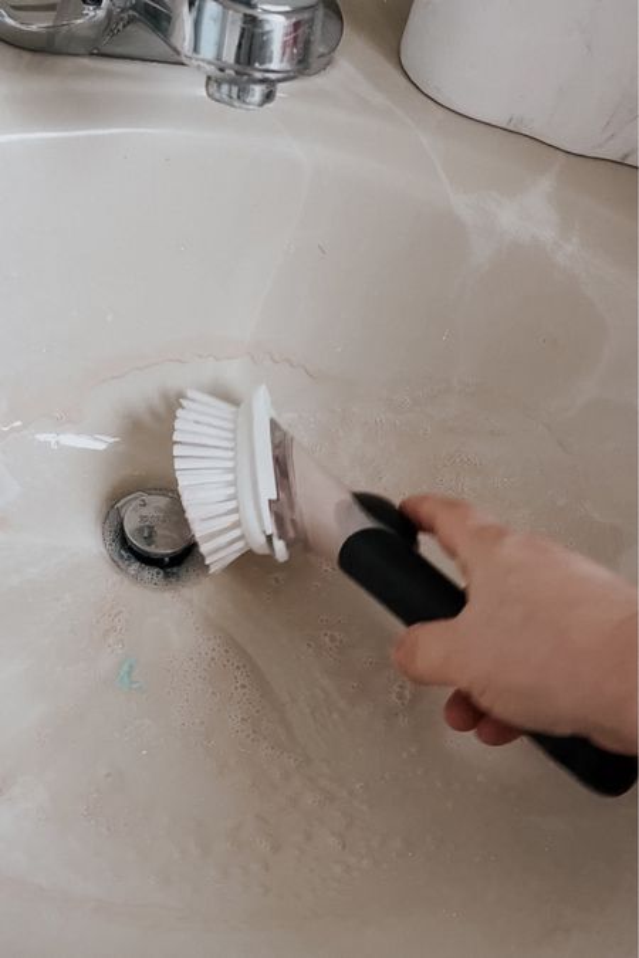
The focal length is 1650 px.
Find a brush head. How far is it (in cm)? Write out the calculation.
Pixel: (227, 476)
Opposite edges: (213, 396), (237, 557)
Size in the image = sqrt((237 - 213)**2 + (557 - 396)**2) = 163 px
True size ~ 6.3 cm
Distance = focal length * true size / size in the image = 1650 * 6.3 / 163 = 63.8 cm
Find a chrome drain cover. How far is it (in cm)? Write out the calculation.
Pixel: (152, 538)
Opposite edges: (118, 500), (188, 578)
Size in the image = sqrt((188 - 118)**2 + (578 - 500)**2) = 105 px
True size ~ 4.4 cm
Distance = focal length * true size / size in the image = 1650 * 4.4 / 105 = 69.1 cm
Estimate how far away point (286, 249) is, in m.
0.687
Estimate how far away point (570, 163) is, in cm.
69.6
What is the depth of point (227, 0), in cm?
55.1
